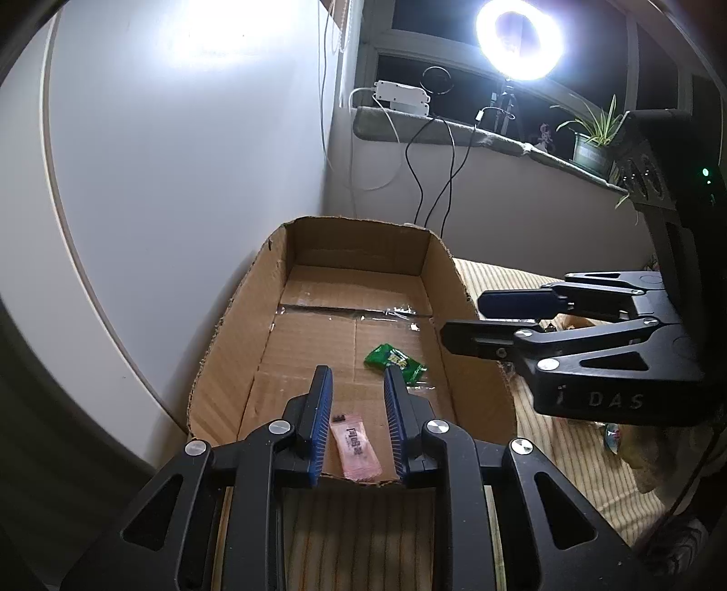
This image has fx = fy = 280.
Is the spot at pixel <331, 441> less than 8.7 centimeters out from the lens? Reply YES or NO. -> NO
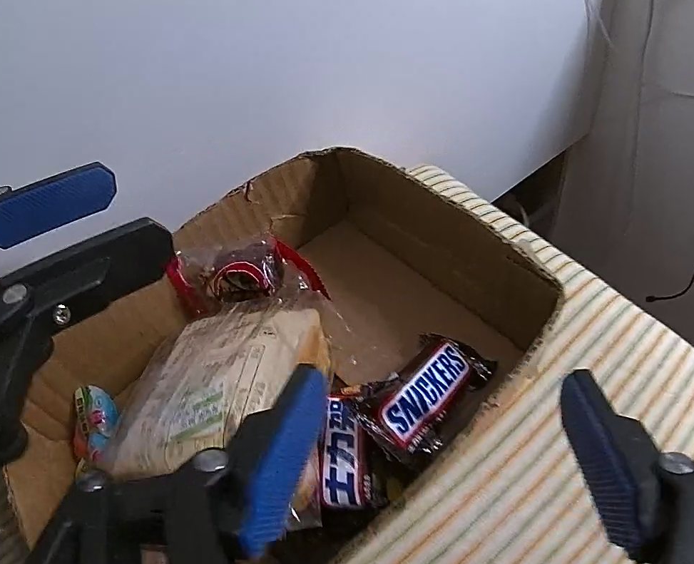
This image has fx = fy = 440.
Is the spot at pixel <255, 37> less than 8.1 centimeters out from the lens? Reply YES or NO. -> NO
